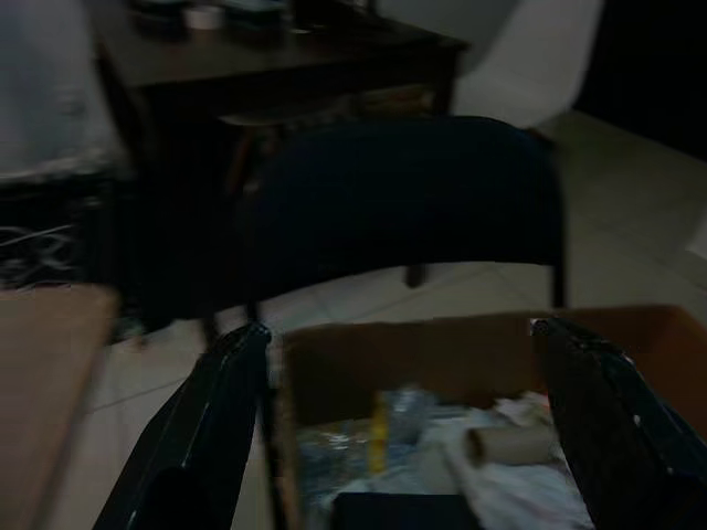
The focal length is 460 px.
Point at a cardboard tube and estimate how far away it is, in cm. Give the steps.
Pixel: (512, 446)
Edge pixels: (467, 446), (552, 445)
Apparent size = √((552 − 467)² + (446 − 445)²) = 85 px
Physical size ≈ 8.7 cm
Depth = focal length × physical size / apparent size = 460 × 8.7 / 85 = 47.1 cm
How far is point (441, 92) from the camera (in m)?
1.005
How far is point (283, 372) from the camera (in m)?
0.440
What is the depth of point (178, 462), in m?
0.065
